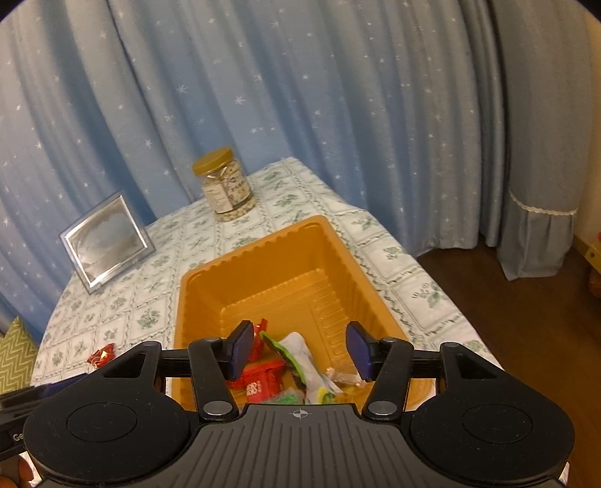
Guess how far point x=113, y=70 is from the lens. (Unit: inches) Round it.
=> Approx. 19 inches.
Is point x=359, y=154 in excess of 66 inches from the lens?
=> No.
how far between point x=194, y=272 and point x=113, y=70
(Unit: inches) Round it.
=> Approx. 25 inches.
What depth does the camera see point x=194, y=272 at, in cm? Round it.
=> Approx. 37 centimeters.
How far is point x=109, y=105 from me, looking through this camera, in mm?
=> Approx. 540 millimeters.
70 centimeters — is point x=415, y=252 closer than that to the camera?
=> No.
